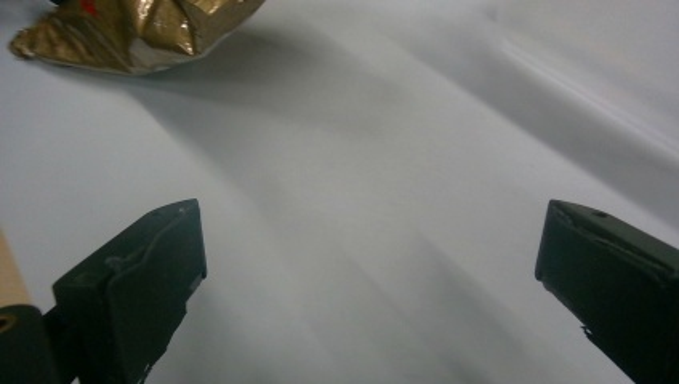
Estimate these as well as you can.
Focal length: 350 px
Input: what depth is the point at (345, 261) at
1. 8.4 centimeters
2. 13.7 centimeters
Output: 2.
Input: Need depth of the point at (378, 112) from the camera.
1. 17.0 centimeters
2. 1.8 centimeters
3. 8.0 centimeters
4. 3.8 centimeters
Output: 1.
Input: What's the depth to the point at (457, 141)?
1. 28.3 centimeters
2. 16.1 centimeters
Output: 2.
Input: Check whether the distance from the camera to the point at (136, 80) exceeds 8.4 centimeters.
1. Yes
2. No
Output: 1.
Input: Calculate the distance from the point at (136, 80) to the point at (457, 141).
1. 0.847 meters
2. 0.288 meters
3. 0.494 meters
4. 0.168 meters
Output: 4.
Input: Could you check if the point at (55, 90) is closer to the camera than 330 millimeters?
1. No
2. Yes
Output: 2.
